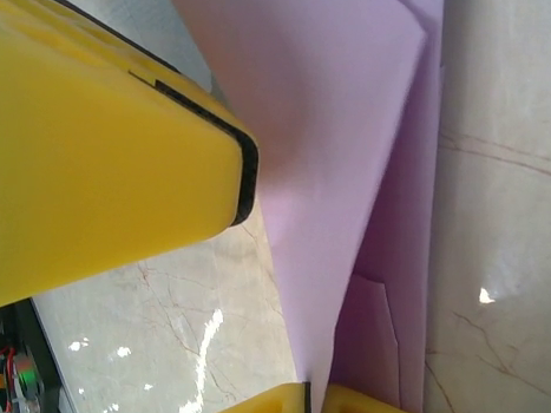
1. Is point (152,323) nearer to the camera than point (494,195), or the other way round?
Point (494,195)
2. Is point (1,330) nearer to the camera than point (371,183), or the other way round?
Point (371,183)
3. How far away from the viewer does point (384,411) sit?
Approx. 7.4 cm
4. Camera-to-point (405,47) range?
Approx. 7.0 cm
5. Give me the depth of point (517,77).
Approx. 6.0 cm
